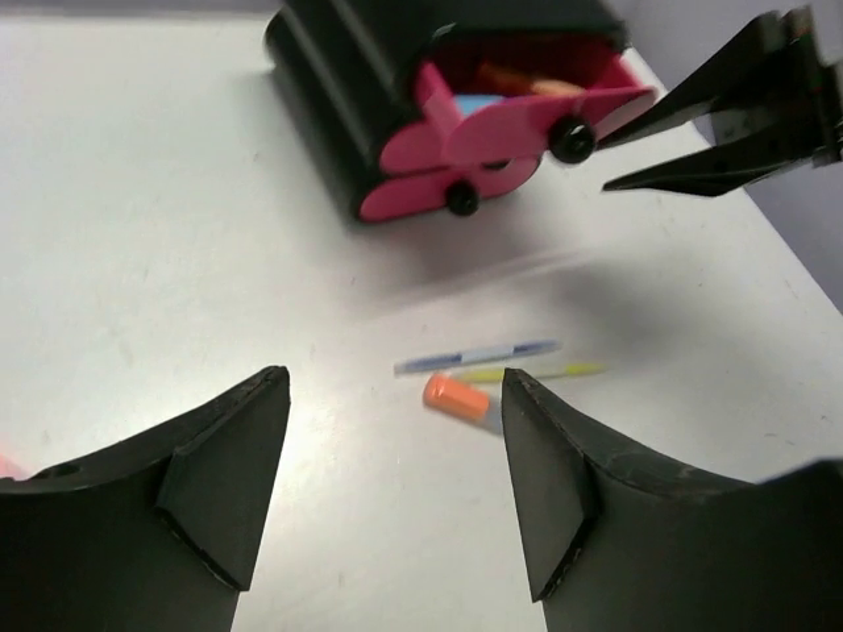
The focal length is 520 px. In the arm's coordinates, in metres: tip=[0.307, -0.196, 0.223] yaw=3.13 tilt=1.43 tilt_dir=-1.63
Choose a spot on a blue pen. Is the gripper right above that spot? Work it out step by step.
Blue pen: pixel (437, 362)
Going straight down, the gripper lands at: (290, 511)
Error right in the picture ~ 0.097 m
Error up in the picture ~ 0.114 m
Picture right, in the arm's axes = (cos(yaw), sin(yaw)) = (cos(3.13), sin(3.13)) = (-1.000, 0.012)
Picture up, in the arm's axes = (-sin(yaw), cos(yaw)) = (-0.012, -1.000)
Move = error right * picture right + error up * picture up = 0.097 * (-1.000, 0.012) + 0.114 * (-0.012, -1.000) = (-0.098, -0.113) m
New position = tip + move = (0.307, -0.196) + (-0.098, -0.113) = (0.209, -0.309) m
Distance to move = sqrt((-0.098)**2 + (-0.113)**2) = 0.150 m
Lined up (within 0.02 m)? 0.150 >= 0.02, so no
